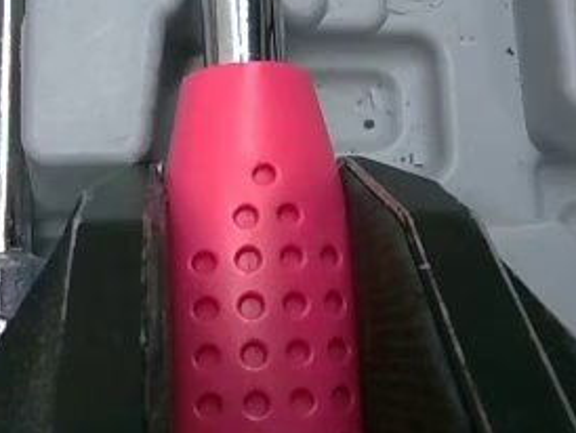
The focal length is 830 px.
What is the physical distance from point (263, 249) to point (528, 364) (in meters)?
0.031

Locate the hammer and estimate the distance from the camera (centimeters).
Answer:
[259, 339], 8.4 centimeters

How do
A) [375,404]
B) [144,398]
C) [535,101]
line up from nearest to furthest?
1. [144,398]
2. [375,404]
3. [535,101]

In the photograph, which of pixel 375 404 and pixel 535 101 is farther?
pixel 535 101

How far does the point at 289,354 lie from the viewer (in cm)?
8.5

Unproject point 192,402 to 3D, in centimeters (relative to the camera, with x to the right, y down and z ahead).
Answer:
(-1.0, 1.8, 8.4)

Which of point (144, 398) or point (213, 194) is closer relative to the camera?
point (144, 398)

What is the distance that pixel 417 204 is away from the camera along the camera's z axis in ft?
0.266

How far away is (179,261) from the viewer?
0.289ft

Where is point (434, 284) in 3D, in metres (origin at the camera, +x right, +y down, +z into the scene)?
(0.012, 0.006, 0.070)

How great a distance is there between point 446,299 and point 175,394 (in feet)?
0.100

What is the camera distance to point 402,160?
109mm

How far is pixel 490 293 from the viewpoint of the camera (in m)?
0.070

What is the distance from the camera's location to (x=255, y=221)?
0.288 ft

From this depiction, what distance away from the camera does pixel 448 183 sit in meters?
0.110

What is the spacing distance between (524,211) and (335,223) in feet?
0.108

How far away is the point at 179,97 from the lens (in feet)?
0.319
